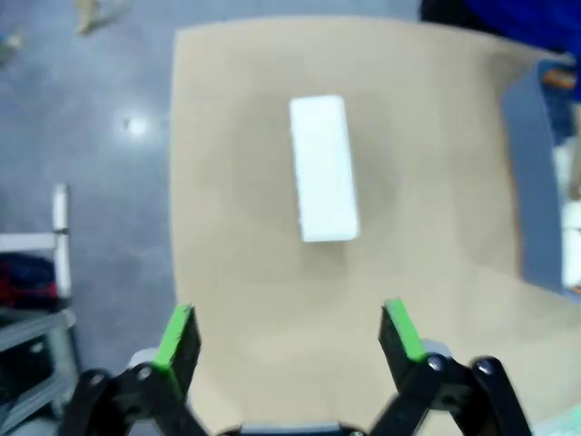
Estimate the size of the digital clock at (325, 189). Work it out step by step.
Real size ≈ 13.4 cm
Edges: (316, 96), (331, 241)
Size in pixels = √((331 - 316)² + (241 - 96)²) = 146 px
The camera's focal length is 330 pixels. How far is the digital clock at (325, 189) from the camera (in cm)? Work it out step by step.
Depth = focal length · real size / size in pixels = 330 · 13.4 / 146 = 30.3 cm
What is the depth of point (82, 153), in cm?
112.3
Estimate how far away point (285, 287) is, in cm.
35.7
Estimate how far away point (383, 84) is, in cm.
36.0
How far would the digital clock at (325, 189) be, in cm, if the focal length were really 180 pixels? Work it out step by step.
Depth = focal length · real size / size in pixels = 180 · 13.4 / 146 = 16.5 cm
